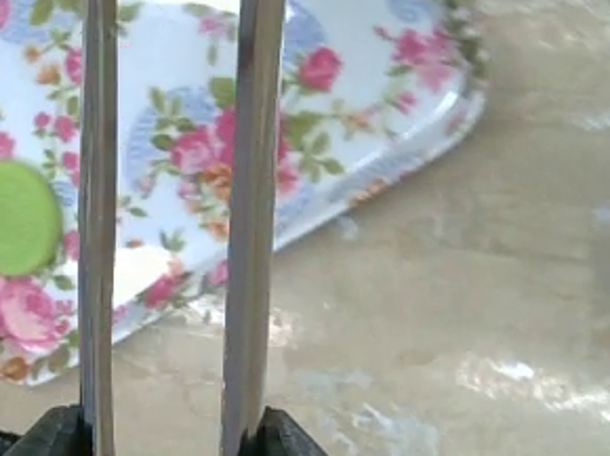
[request] From this vantage point, how far off is point (537, 383) in millimeters?
[reply] Depth: 271 mm.
[request] Can you tell how far point (310, 173) is from the camera in millimeters?
[reply] It's roughly 279 mm from the lens.
[request] Please report the distance between the lens and point (133, 217). Report lengths in millimeters.
[reply] Around 297 mm.
